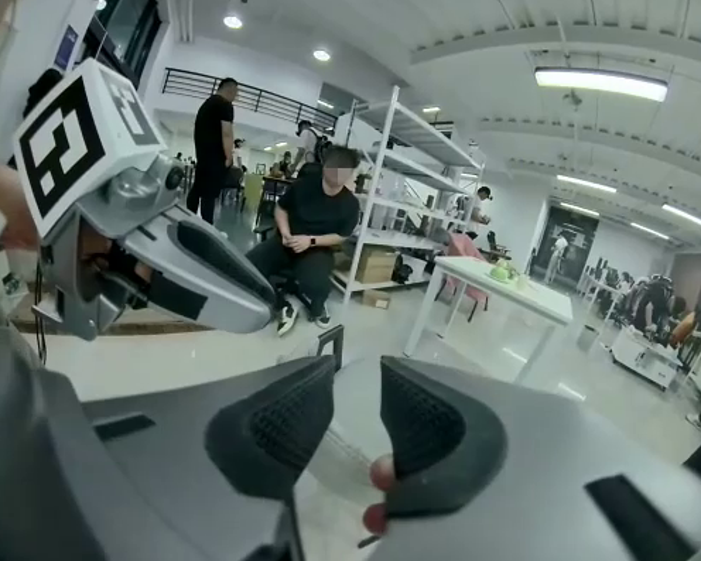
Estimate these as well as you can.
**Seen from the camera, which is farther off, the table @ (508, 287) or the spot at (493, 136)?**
spot at (493, 136)

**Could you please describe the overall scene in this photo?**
This is a wide-angle view of a bright, busy indoor workspace with a glossy floor and ceiling lights, seen from a gripper with dark textured pads. A person in dark clothes sits near a white shelving unit, while other people stand or work further back. A second grey gripper with a black-and-white patterned marker block is on the left.

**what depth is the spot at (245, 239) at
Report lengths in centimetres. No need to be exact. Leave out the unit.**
255

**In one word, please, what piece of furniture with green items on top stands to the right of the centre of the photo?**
Table

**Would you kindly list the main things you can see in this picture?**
I can see two grey grippers, a patterned marker block, several people, a white shelving unit, cardboard boxes, white tables, a pink chair, a balcony railing and ceiling lights.

